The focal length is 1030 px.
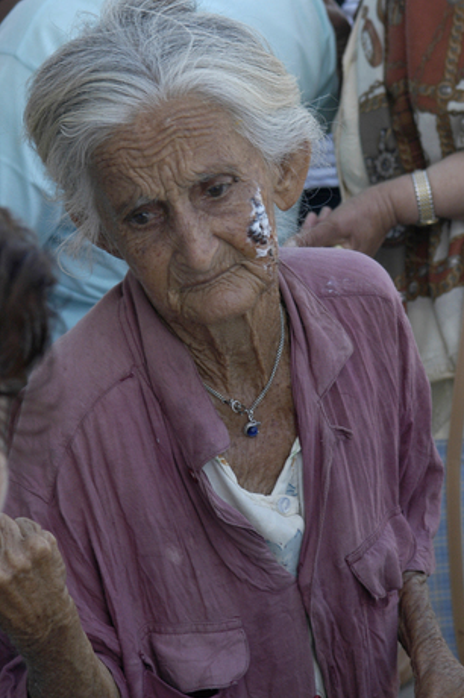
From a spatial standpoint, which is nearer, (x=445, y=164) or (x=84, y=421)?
(x=84, y=421)

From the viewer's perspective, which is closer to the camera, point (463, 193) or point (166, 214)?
point (166, 214)

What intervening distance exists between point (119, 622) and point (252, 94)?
0.91 meters

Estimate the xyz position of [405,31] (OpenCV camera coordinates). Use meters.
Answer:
(0.40, -0.73, 2.32)

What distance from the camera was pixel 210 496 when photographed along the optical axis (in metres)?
1.73

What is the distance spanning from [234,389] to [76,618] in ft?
1.67

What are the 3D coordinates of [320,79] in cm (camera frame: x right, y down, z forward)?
(24, -71, 270)

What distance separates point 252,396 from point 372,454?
0.82 feet

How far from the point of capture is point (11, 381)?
989 millimetres

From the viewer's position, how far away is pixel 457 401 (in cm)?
231

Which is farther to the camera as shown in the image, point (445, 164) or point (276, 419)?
point (445, 164)

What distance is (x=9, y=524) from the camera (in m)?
1.48

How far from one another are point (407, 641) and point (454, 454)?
1.59 ft

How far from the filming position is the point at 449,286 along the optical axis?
244 cm

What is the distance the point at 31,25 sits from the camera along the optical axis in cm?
216

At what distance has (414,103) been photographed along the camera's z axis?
2.34 meters

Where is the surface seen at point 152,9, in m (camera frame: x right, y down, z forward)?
(-0.14, -0.59, 1.77)

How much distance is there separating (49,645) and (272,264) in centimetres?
73

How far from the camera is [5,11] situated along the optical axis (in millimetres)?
3512

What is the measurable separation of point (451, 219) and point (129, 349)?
994 mm

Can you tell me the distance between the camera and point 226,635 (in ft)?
5.78
